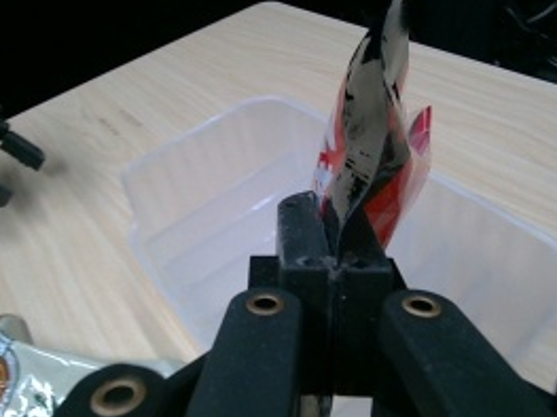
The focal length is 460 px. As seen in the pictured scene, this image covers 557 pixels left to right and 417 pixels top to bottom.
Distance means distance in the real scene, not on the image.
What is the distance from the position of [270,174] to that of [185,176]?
60 millimetres

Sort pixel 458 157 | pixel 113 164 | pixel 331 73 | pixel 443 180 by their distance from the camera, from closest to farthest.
1. pixel 443 180
2. pixel 458 157
3. pixel 113 164
4. pixel 331 73

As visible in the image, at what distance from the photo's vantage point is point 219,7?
47.23 inches

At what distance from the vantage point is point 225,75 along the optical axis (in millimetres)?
566

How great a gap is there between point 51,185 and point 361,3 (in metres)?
1.349

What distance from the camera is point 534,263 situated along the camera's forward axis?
0.708 feet

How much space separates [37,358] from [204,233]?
12.9 cm

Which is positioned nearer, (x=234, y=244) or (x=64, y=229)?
(x=234, y=244)

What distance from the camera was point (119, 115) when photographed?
21.06 inches

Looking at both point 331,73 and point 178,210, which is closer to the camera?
point 178,210

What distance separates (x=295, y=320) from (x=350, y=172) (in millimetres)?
36

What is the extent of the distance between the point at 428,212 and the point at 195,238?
0.481 feet

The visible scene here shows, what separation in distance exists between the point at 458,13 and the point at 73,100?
121.3cm

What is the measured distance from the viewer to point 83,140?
50.6 cm

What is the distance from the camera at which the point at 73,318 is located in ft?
1.086

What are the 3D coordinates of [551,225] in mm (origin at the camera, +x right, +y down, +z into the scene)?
(192, 12, 326)

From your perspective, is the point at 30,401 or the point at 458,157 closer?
the point at 30,401

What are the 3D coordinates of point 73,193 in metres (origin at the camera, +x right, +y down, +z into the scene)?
(-0.198, -0.014, 0.438)

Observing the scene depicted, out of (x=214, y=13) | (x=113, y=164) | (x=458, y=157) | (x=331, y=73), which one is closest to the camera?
(x=458, y=157)

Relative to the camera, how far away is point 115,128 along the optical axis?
515 mm

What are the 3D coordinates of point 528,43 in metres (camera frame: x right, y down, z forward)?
(0.831, -0.551, 1.521)

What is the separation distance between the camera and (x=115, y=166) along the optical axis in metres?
0.460

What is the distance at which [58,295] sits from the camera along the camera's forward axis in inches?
13.76
